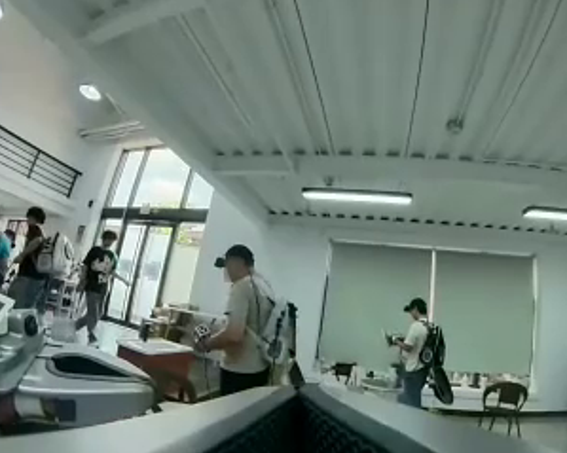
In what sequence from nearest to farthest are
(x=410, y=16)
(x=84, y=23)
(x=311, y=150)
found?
(x=410, y=16) → (x=84, y=23) → (x=311, y=150)

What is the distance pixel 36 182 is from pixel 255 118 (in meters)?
7.284

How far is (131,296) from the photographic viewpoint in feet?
20.233

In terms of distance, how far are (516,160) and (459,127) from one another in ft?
2.851

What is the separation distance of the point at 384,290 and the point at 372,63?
357.3 cm

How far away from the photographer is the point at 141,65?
6.977 feet

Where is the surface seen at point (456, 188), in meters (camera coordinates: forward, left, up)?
(3.165, -2.096, 0.493)

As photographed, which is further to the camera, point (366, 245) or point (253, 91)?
point (366, 245)

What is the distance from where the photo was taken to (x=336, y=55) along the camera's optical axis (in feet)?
5.969

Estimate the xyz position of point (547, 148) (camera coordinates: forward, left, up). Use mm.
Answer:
(2031, -2410, 773)

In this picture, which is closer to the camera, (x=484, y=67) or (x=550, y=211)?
(x=484, y=67)

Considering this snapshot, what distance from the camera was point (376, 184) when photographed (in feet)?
11.335

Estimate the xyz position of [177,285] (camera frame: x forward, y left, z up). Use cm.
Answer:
(588.8, 227.9, -123.1)

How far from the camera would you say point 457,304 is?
398.6cm

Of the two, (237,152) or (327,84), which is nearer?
(327,84)

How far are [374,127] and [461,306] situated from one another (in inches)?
129.62

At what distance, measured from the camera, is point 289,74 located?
81.64 inches

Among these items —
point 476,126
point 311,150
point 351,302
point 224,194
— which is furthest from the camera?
point 351,302

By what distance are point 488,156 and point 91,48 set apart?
3.475 metres

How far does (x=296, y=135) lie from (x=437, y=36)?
158.5cm

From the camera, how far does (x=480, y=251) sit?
3.983 m

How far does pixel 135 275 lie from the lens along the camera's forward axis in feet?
20.714

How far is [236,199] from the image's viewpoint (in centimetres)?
412.7
